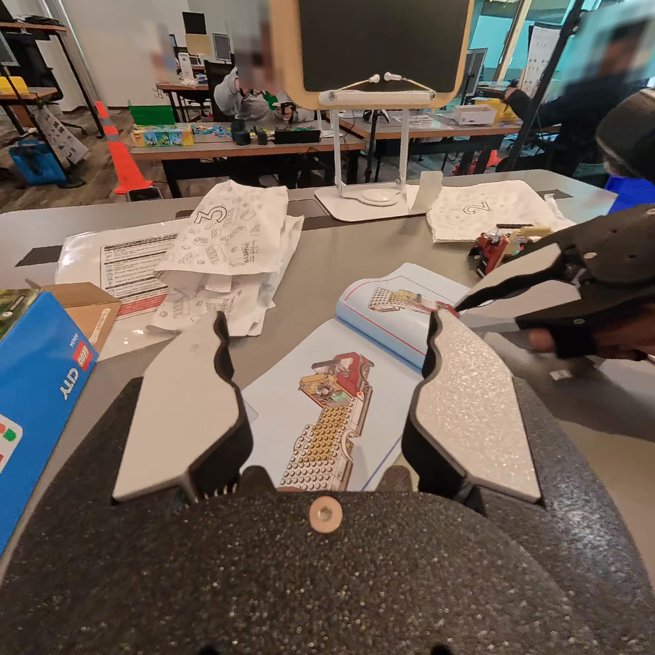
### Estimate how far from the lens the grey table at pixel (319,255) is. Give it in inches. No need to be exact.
16

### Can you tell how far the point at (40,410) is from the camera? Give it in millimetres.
186

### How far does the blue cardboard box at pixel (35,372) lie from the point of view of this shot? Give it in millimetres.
186

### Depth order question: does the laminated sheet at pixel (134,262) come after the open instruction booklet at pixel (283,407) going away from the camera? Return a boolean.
True

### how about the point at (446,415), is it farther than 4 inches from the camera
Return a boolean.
False

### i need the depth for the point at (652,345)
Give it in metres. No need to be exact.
0.19

